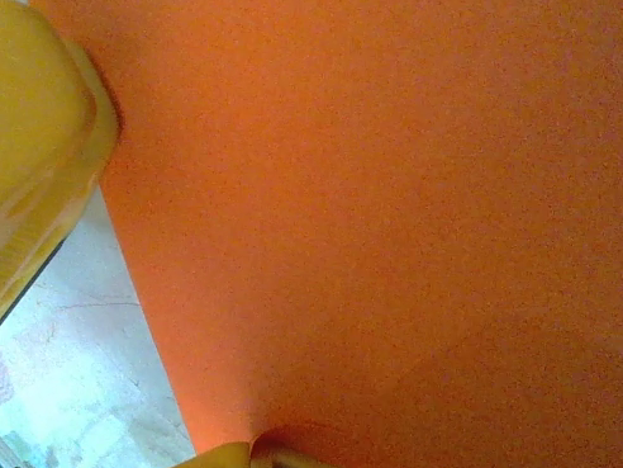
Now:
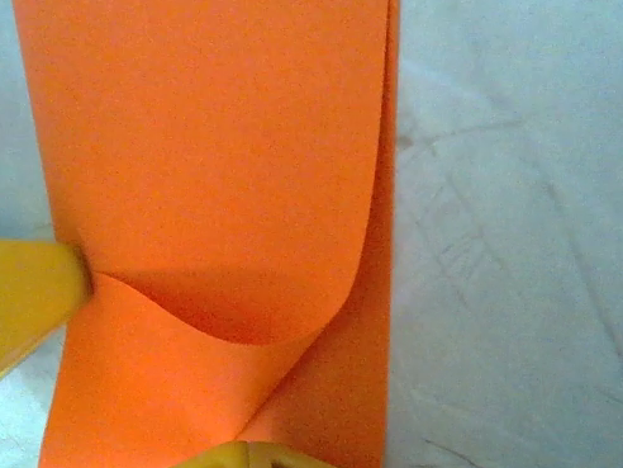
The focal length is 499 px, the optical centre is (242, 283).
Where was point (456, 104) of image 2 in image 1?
out of view
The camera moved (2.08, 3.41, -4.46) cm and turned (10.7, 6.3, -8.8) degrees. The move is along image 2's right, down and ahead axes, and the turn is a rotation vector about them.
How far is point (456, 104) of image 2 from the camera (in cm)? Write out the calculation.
In image 1: out of view, so can't triangulate
Depth by eye ~ 6.1 cm
